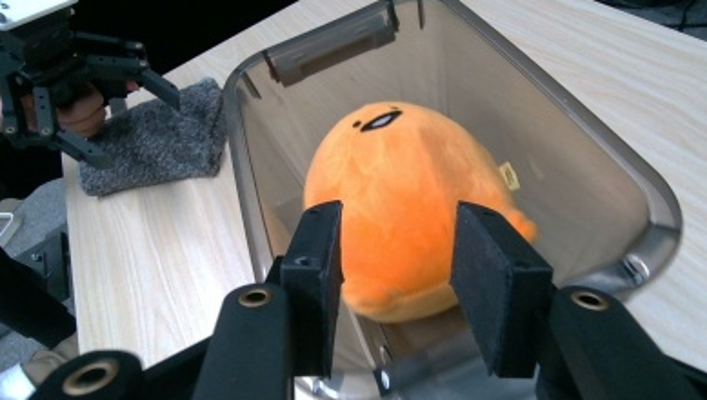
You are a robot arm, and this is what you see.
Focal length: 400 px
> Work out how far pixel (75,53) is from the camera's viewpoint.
355mm
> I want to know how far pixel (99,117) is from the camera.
407mm
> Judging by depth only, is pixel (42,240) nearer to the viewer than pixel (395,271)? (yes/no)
No
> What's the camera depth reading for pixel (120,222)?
406mm
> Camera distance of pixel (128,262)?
371mm
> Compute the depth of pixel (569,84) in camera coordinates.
362mm
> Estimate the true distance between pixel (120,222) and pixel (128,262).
57mm
